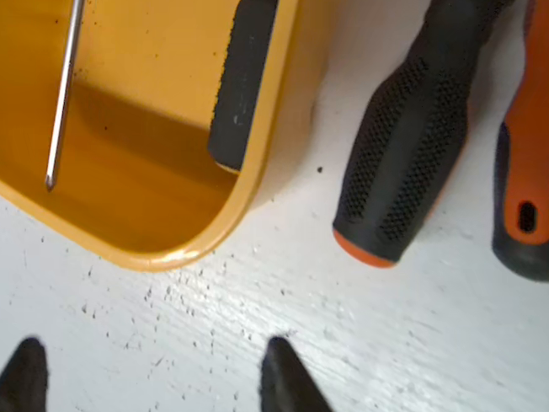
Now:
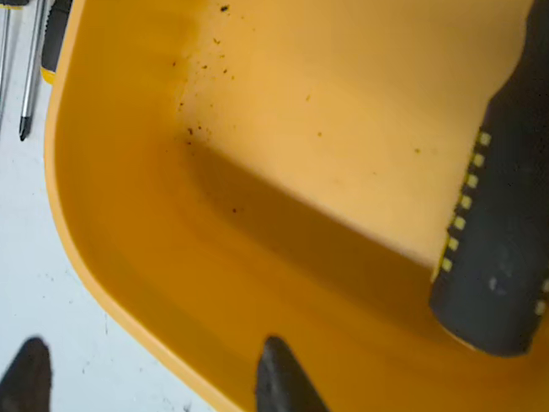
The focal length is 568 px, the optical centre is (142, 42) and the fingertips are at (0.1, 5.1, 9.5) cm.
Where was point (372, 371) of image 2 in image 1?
[187, 216]
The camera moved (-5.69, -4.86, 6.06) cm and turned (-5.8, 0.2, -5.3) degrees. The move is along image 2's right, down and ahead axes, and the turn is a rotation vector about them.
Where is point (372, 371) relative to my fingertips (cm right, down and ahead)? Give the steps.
Match in image 1: (187, 216)
Lens distortion: small
Without the rotation = (187, 216) rotated by (5.8, -0.2, 5.3) degrees = (171, 158)
Parallax in y = 158 - 371 = -213 px
Pixels from centre = 158 - 42 = 116 px
Depth = (focal length · move down - pixels from centre · move ahead) / parallax = (568 · (-4.86) - 116 · 6.06) / (-213) = (-2760.48 - 702.96) / (-213) = -3463.44 / (-213) = 16.3 cm
Right of the camera ≈ 6.6 cm
Down from the camera ≈ 8.9 cm
From the fingertips = (right, down, depth) - fingertips = (6.6, 8.9, 16.3) - (0.1, 5.1, 9.5) = (6.5, 3.8, 6.8) cm
Between the fingers? no
